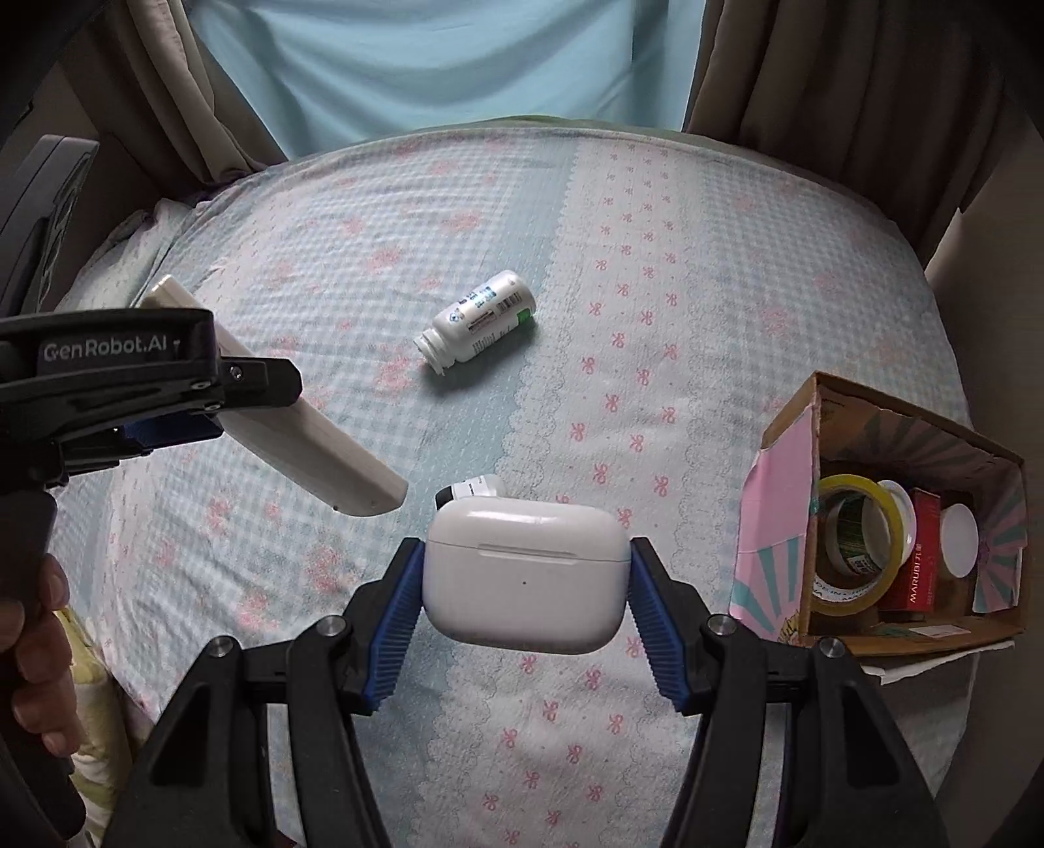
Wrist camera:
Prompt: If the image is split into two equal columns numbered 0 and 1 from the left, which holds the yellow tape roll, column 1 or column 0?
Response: column 1

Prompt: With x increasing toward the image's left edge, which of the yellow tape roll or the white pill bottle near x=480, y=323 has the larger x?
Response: the white pill bottle

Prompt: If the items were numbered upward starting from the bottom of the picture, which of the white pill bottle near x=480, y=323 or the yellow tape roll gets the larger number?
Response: the white pill bottle

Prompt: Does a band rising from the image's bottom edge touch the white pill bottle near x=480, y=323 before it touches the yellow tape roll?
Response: no

